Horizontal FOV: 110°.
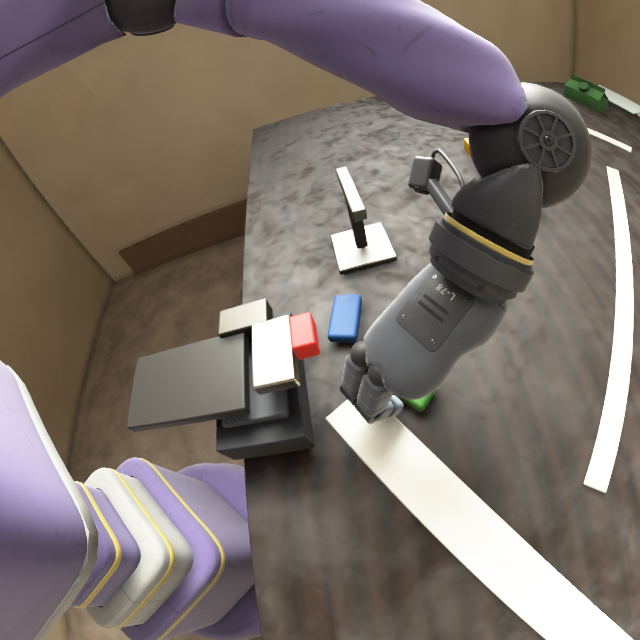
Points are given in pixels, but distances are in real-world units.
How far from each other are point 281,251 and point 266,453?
0.872 ft

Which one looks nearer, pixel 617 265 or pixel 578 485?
pixel 578 485

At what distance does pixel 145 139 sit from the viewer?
1.250 metres

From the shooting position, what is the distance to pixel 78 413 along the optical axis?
4.398 ft

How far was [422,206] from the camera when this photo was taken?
425 millimetres

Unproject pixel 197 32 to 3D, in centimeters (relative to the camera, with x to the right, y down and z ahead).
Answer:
(-49.3, -115.8, 91.8)

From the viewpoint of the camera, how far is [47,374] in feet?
4.000

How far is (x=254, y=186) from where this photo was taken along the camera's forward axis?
0.569 meters

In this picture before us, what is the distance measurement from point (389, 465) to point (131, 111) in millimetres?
1645

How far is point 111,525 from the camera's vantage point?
402 mm

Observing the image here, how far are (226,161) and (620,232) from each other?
61.31 inches

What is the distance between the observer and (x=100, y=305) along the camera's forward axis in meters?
1.742

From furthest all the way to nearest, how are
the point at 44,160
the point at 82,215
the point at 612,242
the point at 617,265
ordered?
the point at 82,215
the point at 44,160
the point at 612,242
the point at 617,265

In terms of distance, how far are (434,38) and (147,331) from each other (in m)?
1.712

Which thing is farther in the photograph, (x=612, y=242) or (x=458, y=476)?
(x=612, y=242)

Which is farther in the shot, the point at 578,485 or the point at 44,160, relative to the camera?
the point at 44,160

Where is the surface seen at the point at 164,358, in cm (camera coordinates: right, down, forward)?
(-15.4, 3.8, 30.4)

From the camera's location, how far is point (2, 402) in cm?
24.8

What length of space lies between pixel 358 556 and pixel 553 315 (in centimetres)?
29.3

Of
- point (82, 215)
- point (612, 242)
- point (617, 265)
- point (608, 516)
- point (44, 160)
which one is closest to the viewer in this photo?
point (608, 516)

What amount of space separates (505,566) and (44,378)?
1.786 m

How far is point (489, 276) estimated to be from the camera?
0.150 meters

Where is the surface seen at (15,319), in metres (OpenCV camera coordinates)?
(-1.410, -0.002, 1.082)
